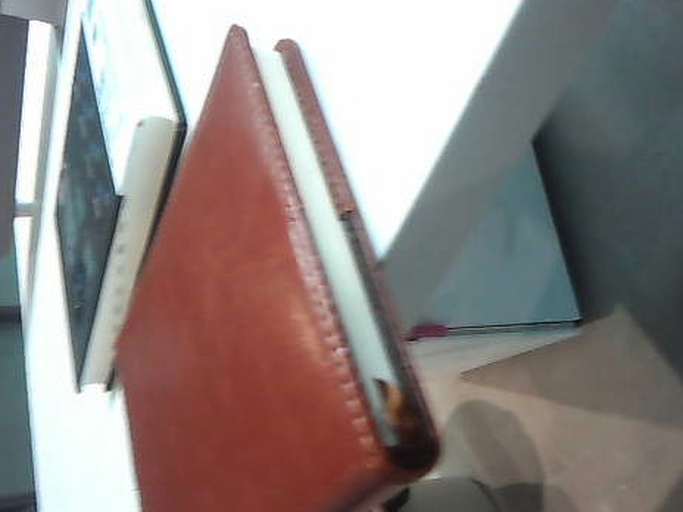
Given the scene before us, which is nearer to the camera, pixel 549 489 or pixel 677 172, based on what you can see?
pixel 677 172

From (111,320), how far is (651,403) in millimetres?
789

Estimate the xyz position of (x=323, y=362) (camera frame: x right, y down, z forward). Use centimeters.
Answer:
(-0.4, 2.5, 15.7)

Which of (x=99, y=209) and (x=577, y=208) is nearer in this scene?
(x=99, y=209)

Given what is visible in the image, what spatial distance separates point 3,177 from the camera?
0.902 metres

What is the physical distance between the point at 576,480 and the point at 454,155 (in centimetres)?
103.6

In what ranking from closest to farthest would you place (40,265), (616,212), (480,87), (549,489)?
1. (480,87)
2. (40,265)
3. (616,212)
4. (549,489)

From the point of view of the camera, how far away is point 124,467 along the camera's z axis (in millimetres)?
441

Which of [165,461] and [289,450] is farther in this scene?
[165,461]

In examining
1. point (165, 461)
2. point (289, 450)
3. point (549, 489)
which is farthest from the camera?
point (549, 489)

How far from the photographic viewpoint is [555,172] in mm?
1062

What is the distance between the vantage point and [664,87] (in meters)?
0.896

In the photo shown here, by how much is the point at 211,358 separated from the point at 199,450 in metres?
0.036

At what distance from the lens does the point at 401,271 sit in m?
0.181

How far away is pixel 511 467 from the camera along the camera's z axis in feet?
3.871

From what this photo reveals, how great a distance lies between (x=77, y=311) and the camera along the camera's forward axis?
0.465 meters

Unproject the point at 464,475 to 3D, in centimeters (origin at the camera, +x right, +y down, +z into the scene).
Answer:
(23.8, 42.5, 128.7)

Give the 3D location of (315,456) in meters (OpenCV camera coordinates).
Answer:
(-0.006, 0.048, 0.160)

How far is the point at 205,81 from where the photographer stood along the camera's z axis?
302 millimetres

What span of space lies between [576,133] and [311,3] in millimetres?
902

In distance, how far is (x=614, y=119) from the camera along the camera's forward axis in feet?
3.170

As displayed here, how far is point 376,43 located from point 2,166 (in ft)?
2.771

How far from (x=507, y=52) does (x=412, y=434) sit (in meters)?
0.084
